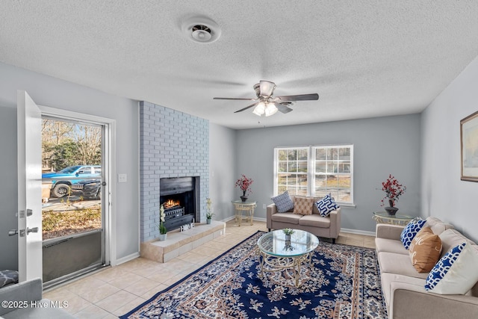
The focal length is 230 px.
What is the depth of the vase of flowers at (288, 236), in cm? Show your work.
Endpoints: (287, 228), (290, 244)
True size ≈ 23.3 cm
Size in the image = √((290 − 287)² + (244 − 228)²) = 16 px
Depth = focal length × true size ÷ size in the image = 230 × 23.3 ÷ 16 = 334.9 cm
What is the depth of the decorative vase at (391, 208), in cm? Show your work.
Endpoints: (394, 200), (387, 214)
True size ≈ 27.7 cm
Size in the image = √((394 − 387)² + (214 − 200)²) = 16 px
Depth = focal length × true size ÷ size in the image = 230 × 27.7 ÷ 16 = 398.2 cm
